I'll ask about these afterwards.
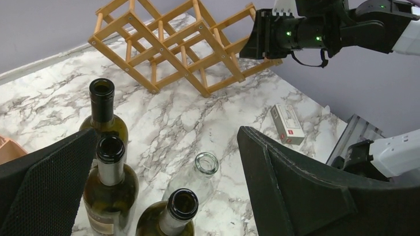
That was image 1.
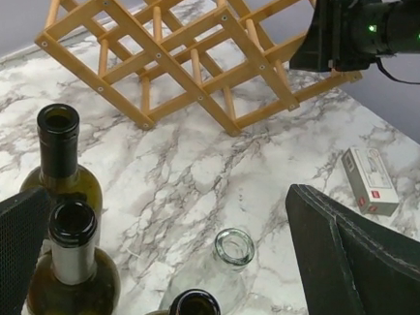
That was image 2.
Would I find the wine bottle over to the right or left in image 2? left
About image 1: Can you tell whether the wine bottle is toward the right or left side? left
